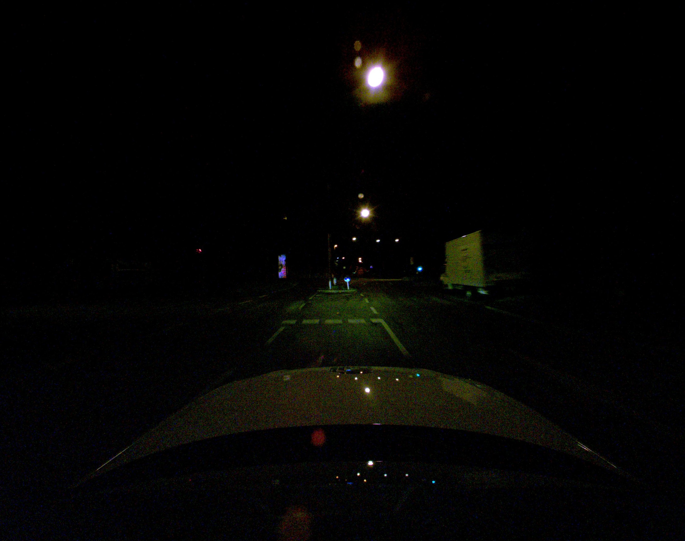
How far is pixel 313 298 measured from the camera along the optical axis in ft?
46.0

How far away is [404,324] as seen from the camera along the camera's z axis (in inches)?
280

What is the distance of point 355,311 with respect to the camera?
9.29 metres

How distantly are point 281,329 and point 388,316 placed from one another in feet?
11.4

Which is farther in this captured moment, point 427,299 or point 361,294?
point 361,294

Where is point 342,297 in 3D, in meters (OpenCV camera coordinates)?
(-0.29, 1.58, 14.56)

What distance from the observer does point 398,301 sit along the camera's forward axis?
12.0m

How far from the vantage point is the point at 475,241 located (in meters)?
10.9

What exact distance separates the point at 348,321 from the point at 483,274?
618cm

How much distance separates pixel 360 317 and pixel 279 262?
30.3m

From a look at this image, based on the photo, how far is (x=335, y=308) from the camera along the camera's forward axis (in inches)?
407

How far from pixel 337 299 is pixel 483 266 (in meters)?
6.84

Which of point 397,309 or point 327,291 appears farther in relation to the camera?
point 327,291

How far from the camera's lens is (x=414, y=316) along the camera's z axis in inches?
326

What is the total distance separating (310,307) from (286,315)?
72.9 inches

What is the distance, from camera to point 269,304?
11906 mm

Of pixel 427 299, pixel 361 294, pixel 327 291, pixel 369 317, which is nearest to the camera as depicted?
pixel 369 317

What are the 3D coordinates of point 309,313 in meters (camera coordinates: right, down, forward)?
(-1.34, 1.57, 9.07)

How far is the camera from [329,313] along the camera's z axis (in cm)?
913

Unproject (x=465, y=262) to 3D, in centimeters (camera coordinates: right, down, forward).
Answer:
(553, -30, 1198)

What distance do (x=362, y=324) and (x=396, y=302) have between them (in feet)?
16.8

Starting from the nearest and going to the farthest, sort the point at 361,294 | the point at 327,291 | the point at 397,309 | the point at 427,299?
1. the point at 397,309
2. the point at 427,299
3. the point at 361,294
4. the point at 327,291
